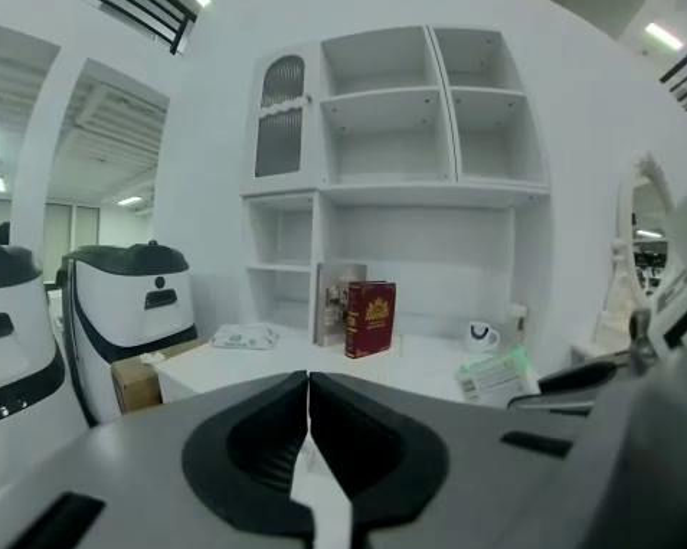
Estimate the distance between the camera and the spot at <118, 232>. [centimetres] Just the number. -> 351.4
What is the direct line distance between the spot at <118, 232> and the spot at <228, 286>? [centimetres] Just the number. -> 536.2
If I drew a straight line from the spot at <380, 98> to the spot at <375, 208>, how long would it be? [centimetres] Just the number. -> 40.3
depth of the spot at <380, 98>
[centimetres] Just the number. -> 60.3
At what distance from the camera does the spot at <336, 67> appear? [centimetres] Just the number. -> 73.7
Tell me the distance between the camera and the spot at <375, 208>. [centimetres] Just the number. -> 86.0
